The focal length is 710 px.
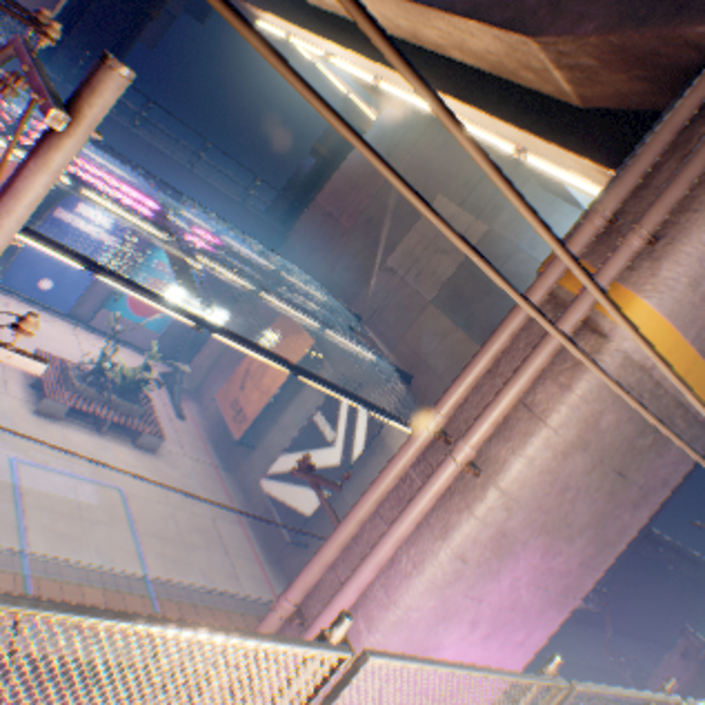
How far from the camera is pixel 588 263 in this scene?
709 cm

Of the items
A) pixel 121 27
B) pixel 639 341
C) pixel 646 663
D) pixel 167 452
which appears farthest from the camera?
pixel 646 663

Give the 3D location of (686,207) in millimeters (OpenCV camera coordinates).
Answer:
(3253, -1417, 6552)

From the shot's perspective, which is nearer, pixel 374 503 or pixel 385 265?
pixel 374 503

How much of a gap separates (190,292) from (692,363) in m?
10.00

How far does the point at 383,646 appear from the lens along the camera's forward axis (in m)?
7.46

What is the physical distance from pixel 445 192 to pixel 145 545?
1417 centimetres

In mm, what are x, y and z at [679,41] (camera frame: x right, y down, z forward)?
(3403, -3240, 6846)

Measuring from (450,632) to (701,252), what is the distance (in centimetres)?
472

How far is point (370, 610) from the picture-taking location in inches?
297

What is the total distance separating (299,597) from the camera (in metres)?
7.87

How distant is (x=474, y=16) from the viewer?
913 cm

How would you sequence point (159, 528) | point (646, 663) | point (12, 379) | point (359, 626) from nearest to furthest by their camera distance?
point (359, 626), point (159, 528), point (12, 379), point (646, 663)

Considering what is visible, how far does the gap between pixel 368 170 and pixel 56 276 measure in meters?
12.0

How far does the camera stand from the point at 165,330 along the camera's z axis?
95.3 feet

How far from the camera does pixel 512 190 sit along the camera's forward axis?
1944mm

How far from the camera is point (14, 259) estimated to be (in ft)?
82.2

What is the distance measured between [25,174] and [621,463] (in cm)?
642

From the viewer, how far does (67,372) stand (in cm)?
2212

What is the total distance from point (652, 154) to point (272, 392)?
1898cm

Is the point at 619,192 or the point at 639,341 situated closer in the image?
the point at 639,341

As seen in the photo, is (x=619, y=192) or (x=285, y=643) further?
(x=619, y=192)

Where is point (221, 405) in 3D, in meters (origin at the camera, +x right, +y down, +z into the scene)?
(-4.57, 1.77, 26.33)
